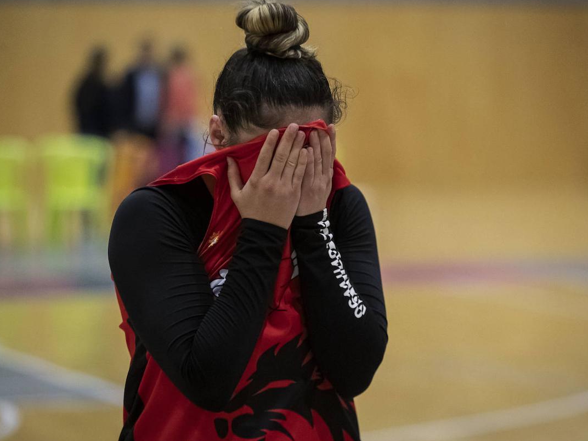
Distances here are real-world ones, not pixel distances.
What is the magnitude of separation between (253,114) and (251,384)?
426 mm

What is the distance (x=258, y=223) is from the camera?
250 cm

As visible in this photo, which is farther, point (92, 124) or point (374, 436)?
point (92, 124)

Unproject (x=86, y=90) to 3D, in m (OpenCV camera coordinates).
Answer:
(-2.59, -1.63, 20.79)

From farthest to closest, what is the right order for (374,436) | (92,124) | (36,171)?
(36,171) → (92,124) → (374,436)

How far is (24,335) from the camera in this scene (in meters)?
10.6

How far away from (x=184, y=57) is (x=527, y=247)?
5.72 meters

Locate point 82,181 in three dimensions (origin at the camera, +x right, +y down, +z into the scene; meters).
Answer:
(-2.25, -0.41, 17.71)

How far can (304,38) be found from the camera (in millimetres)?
2725

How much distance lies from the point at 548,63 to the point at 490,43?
1437 millimetres

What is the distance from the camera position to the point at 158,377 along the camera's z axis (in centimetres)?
260

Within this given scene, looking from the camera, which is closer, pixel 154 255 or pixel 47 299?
pixel 154 255

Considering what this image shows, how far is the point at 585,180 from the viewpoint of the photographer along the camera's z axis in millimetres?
30907

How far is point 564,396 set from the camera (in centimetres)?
863

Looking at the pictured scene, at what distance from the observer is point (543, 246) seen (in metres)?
18.0

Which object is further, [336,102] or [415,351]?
[415,351]

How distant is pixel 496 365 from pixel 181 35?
18231 millimetres

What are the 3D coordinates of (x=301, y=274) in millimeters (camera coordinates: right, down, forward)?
(12, 84, 2584)

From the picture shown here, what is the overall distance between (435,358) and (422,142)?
20.2 metres

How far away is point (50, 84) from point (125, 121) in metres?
5.87

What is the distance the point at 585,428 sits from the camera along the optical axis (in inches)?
304

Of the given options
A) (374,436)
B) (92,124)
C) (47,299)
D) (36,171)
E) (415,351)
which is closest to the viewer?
(374,436)

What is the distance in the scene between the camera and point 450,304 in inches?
498
